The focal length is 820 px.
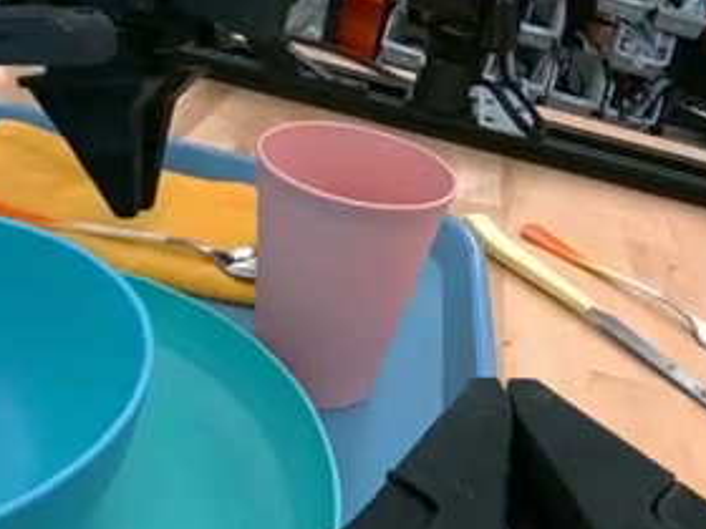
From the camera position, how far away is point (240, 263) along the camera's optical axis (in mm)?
431

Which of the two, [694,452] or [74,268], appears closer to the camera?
[74,268]

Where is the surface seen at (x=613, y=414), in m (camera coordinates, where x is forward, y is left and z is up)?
(0.399, -0.131, -0.075)

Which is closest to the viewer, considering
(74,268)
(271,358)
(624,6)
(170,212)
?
(74,268)

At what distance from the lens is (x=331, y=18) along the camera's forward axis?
259.5 cm

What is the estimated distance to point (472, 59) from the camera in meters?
0.676

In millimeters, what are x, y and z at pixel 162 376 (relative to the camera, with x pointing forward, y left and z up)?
(332, 75, -45)

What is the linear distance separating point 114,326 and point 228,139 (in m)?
0.357

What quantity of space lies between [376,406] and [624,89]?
2067 millimetres

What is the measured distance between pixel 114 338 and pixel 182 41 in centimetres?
16.8

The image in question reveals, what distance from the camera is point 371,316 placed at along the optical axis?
0.325m

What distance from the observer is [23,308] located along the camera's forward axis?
0.282 meters

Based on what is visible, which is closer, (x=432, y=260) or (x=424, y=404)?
(x=424, y=404)

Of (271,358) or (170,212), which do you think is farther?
(170,212)

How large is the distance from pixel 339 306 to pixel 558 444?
0.239 m

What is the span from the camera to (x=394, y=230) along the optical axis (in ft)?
0.976

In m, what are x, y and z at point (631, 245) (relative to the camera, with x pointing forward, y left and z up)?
(0.589, -0.207, 0.014)

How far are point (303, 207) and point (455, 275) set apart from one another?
0.602 feet

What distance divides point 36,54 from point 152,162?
89 mm

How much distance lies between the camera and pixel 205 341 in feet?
1.105

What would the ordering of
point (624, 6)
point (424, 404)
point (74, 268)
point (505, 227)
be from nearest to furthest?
point (74, 268), point (424, 404), point (505, 227), point (624, 6)

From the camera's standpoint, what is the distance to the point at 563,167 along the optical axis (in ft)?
2.298

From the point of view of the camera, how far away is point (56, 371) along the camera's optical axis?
27.9 cm
